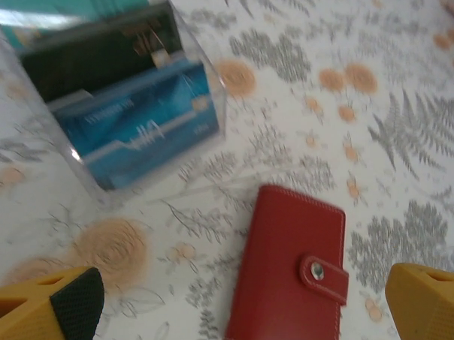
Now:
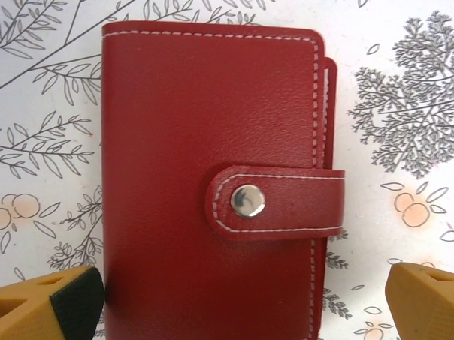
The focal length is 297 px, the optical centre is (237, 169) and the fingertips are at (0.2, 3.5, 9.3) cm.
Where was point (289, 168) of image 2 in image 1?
[331, 263]
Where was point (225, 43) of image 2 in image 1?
[309, 205]
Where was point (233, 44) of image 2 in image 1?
[312, 206]
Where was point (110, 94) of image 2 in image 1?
[259, 214]
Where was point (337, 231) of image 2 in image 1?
[345, 302]
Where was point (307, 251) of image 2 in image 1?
[334, 307]
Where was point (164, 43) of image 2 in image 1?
[287, 197]
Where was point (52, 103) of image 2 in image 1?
[217, 205]
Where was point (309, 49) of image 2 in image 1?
[340, 217]
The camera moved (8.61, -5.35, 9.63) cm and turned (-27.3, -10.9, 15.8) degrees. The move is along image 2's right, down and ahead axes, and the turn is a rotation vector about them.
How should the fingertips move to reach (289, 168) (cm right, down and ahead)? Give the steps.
Match in image 1: (331, 263)
Lens distortion: small
Corrected for the turn = (331, 263) rotated by (27.3, 10.9, -15.8) degrees = (400, 81)
Parallax in x = 400 - 289 = 111 px
Pixels from centre = 400 - 237 = 163 px
Depth = (focal length × move right - pixels from centre × move ahead) / parallax = (297 × 8.61 - 163 × 9.63) / 111 = (2557.17 - 1569.69) / 111 = 987.48 / 111 = 8.9 cm
Right of the camera = (x - centre x) × depth / focal length = (289 - 237) × 8.9 / 297 = 1.6 cm
Down from the camera = (y - centre y) × depth / focal length = (168 - 169) × 8.9 / 297 = 0.0 cm
From the fingertips = (right, down, depth) - fingertips = (1.6, 0.0, 8.9) - (0.2, 3.5, 9.3) = (1.4, -3.5, -0.4) cm
Between the fingers? no
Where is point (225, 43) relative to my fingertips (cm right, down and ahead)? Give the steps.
Match in image 1: (309, 205)
Lens distortion: small
Corrected for the turn = (309, 205) rotated by (27.3, 10.9, -15.8) degrees = (368, 23)
Parallax in x = 368 - 225 = 143 px
Pixels from centre = 368 - 237 = 131 px
Depth = (focal length × move right - pixels from centre × move ahead) / parallax = (297 × 8.61 - 131 × 9.63) / 143 = (2557.17 - 1261.53) / 143 = 1295.64 / 143 = 9.1 cm
Right of the camera = (x - centre x) × depth / focal length = (225 - 237) × 9.1 / 297 = -0.4 cm
Down from the camera = (y - centre y) × depth / focal length = (43 - 169) × 9.1 / 297 = -3.9 cm
From the fingertips = (right, down, depth) - fingertips = (-0.4, -3.9, 9.1) - (0.2, 3.5, 9.3) = (-0.6, -7.4, -0.2) cm
Between the fingers? no
